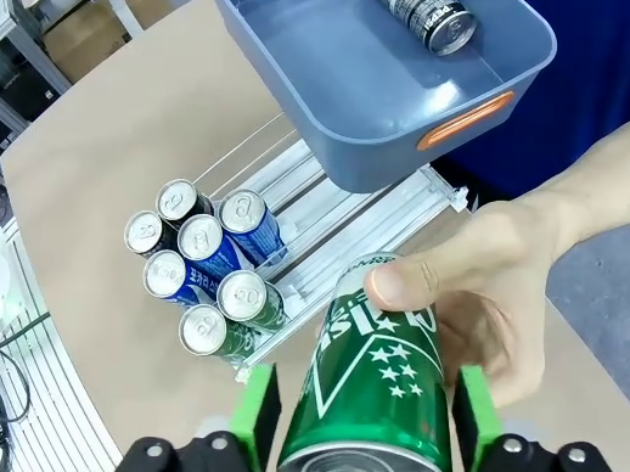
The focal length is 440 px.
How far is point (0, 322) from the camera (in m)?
0.702
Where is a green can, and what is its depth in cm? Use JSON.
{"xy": [207, 333], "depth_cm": 41.7}
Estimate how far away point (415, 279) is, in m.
0.179
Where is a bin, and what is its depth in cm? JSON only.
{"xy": [380, 106], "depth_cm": 34.6}
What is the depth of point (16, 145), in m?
0.671
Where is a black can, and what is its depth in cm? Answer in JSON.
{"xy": [434, 15], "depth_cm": 31.4}
